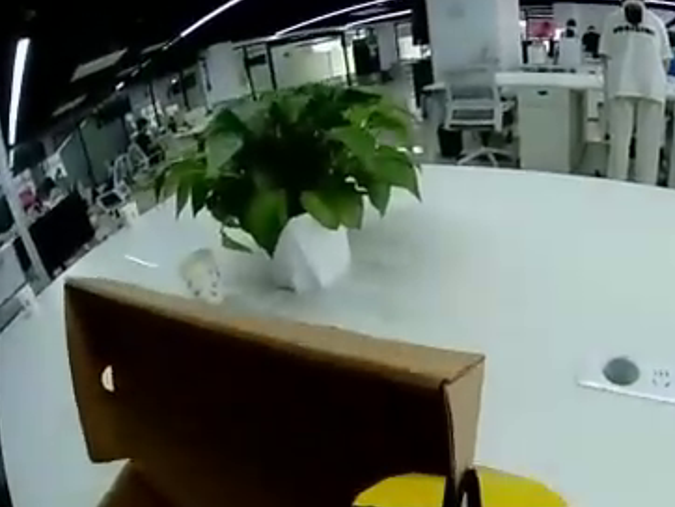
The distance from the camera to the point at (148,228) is 4ft.
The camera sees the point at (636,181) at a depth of 7ft.
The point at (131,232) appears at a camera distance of 4ft.
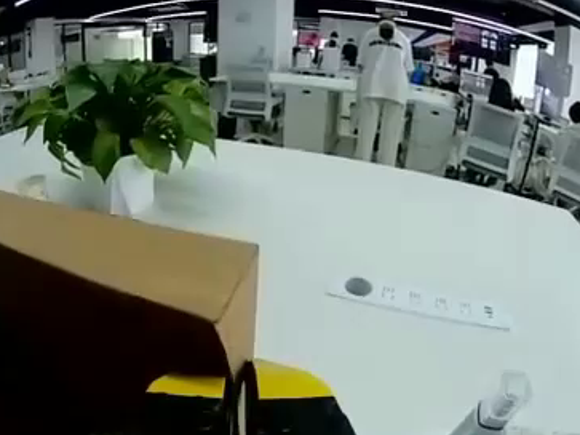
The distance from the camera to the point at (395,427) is 1ft.
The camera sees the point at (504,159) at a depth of 8ft.
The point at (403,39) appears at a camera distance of 7ft.
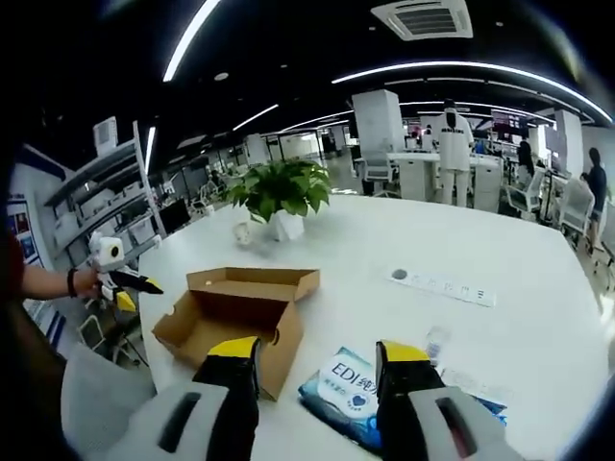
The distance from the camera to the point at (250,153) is 18ft.
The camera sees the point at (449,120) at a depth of 6ft.
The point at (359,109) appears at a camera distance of 15ft.
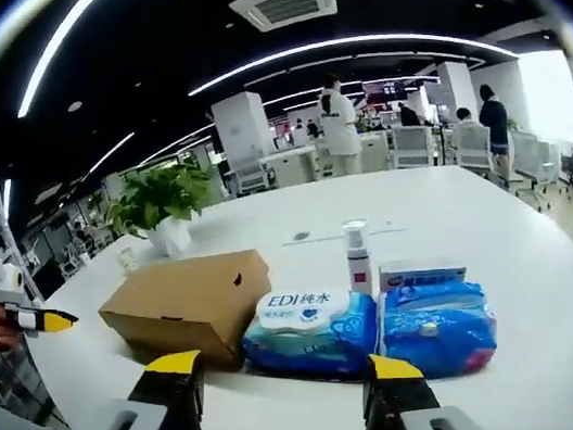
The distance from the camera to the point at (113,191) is 16ft.
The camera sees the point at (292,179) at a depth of 11ft.
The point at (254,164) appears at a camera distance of 11ft.
